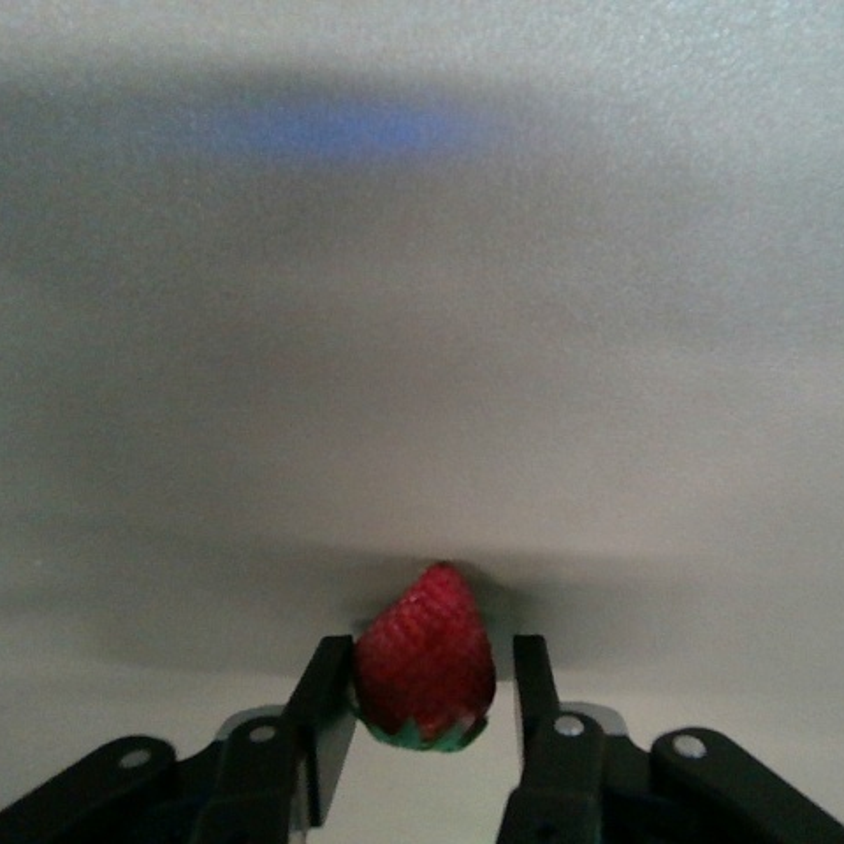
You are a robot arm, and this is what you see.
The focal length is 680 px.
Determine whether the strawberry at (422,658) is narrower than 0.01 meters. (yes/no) no
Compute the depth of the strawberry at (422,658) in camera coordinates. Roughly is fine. approximately 14 centimeters
